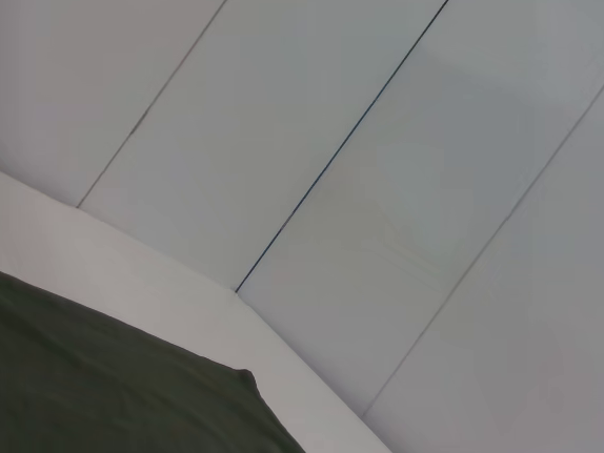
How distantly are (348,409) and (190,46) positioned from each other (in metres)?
0.660

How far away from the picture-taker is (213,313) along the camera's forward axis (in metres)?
1.031

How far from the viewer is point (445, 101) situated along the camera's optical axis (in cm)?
125.4

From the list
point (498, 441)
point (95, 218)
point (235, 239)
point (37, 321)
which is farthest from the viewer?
point (235, 239)

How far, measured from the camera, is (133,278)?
907mm

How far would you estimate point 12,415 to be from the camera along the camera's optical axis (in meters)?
0.398

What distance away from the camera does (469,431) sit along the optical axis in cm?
97.7

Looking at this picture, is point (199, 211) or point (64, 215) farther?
point (199, 211)

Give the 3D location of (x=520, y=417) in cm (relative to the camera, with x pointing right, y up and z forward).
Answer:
(31.8, -27.9, 94.4)

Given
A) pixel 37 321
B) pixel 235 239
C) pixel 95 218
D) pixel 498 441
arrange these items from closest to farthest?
pixel 37 321 → pixel 498 441 → pixel 95 218 → pixel 235 239

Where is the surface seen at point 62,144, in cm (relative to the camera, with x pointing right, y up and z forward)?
(-37.6, 12.9, 101.1)

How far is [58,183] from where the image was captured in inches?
40.61

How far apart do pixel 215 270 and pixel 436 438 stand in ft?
1.777

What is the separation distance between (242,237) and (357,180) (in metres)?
0.261

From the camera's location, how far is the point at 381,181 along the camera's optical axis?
1267 mm

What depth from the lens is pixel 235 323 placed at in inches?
42.29

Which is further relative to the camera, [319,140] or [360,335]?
[319,140]

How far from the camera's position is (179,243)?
122.0 centimetres

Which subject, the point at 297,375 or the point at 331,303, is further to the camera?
the point at 331,303

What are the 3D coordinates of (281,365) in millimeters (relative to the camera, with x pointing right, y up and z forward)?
(-33, -224, 1032)

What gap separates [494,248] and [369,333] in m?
0.262

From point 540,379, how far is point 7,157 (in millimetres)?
856

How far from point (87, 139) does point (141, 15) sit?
213 millimetres
